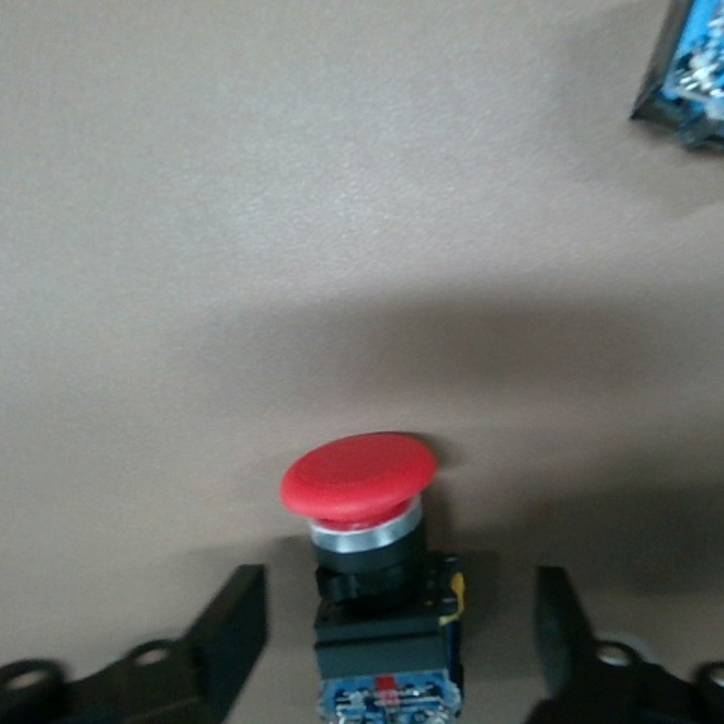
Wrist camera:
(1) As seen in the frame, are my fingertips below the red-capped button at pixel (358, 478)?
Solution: yes
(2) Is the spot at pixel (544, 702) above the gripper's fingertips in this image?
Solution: no
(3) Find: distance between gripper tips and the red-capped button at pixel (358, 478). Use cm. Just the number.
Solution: 4.4
